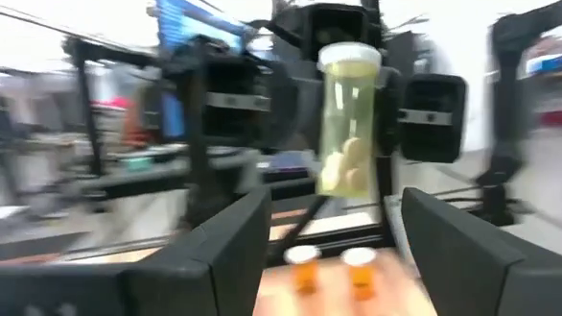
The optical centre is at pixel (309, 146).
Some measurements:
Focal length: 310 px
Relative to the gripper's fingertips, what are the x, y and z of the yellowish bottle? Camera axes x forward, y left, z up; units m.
(0.050, -0.011, 0.063)
